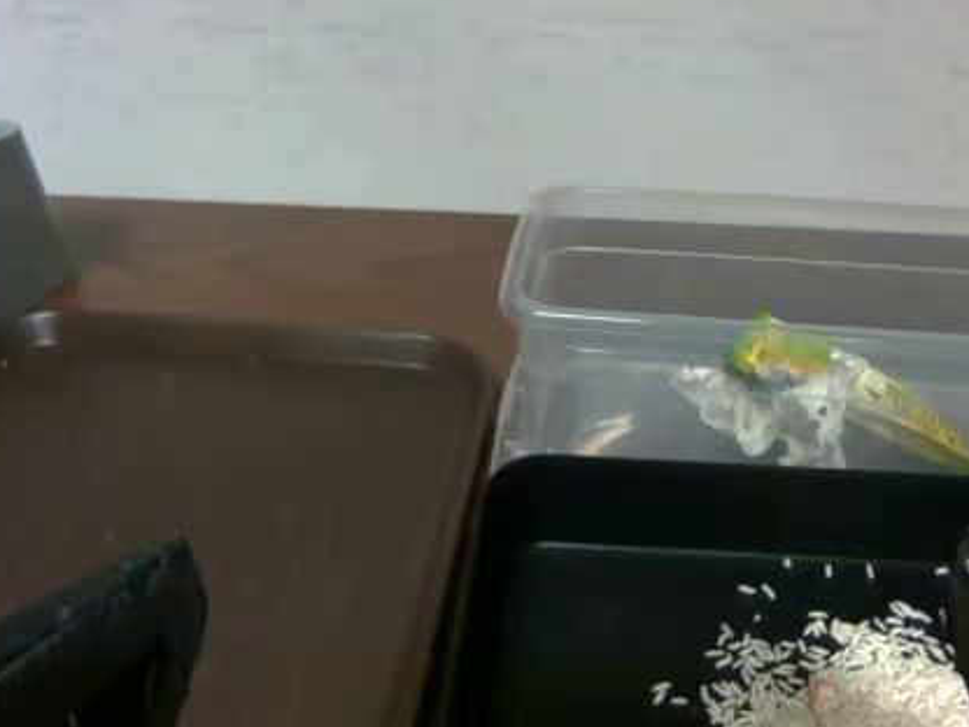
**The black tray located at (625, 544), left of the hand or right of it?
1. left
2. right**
2.

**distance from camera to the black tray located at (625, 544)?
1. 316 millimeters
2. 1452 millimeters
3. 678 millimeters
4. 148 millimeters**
1.

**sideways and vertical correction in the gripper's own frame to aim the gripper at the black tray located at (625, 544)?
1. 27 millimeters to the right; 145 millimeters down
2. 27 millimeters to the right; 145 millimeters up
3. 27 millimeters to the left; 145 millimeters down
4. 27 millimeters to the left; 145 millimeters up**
1.

